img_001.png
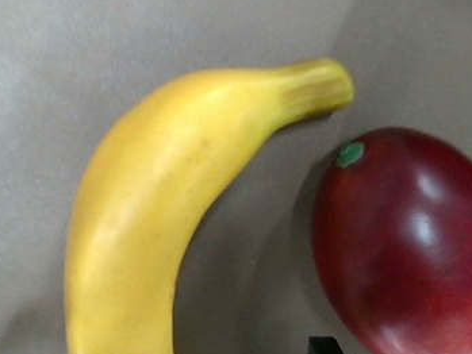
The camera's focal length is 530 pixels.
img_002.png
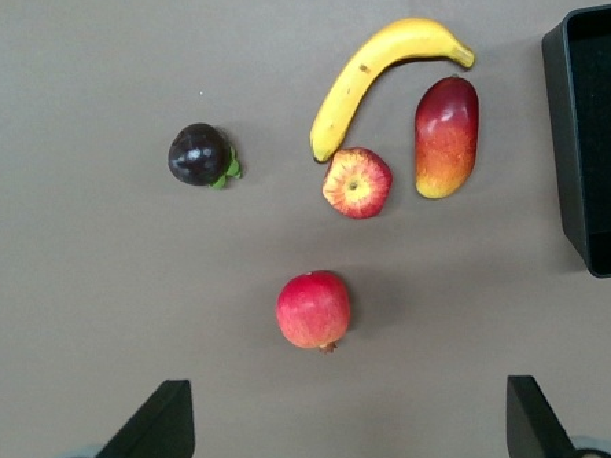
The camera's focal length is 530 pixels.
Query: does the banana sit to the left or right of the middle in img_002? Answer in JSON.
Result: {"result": "right"}
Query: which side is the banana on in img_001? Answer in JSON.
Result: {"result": "left"}
